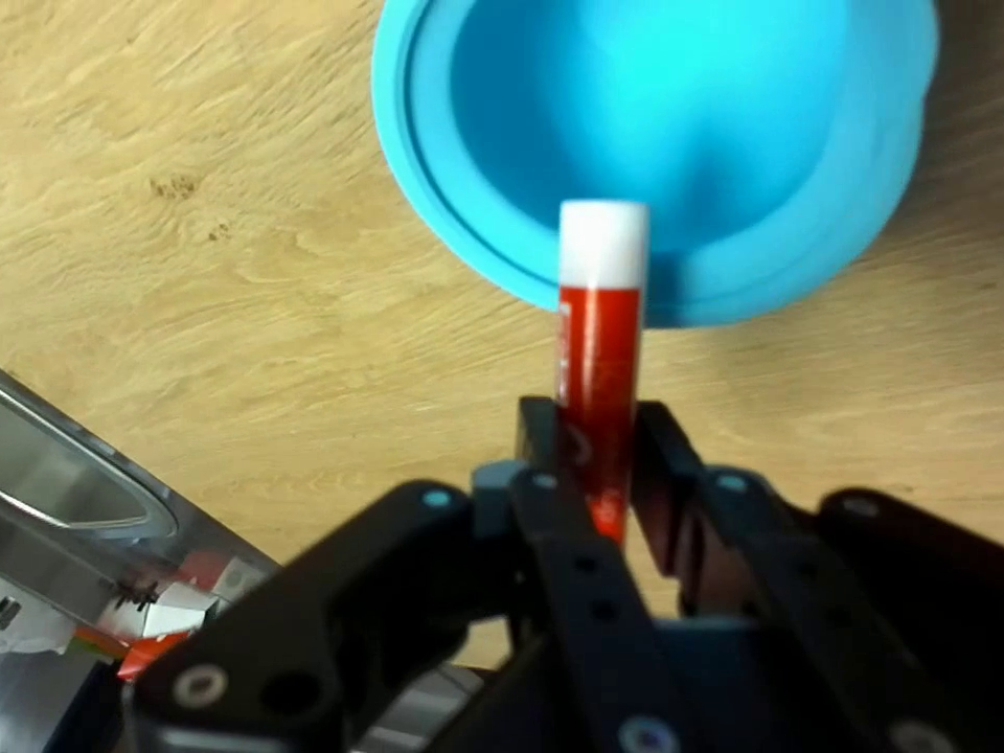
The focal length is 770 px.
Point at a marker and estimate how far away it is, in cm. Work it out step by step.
Pixel: (601, 344)
Opposite edges: (558, 371), (637, 373)
Size in pixels = √((637 − 558)² + (373 − 371)²) = 79 px
True size ≈ 1.6 cm
Depth = focal length × true size / size in pixels = 770 × 1.6 / 79 = 15.6 cm
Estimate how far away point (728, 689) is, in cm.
8.5
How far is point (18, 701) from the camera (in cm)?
296.6
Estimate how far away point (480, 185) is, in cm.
17.2
